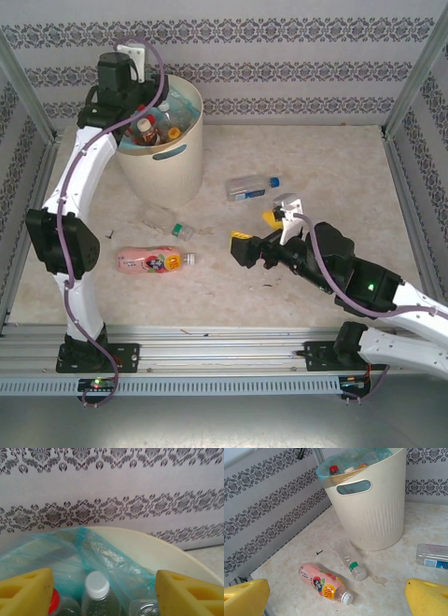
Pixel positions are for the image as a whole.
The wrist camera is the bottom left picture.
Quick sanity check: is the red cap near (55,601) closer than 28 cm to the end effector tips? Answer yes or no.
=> yes
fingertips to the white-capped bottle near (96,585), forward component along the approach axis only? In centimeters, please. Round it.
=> approximately 8 cm
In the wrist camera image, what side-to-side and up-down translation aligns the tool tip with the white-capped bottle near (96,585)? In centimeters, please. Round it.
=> left by 1 cm, down by 10 cm
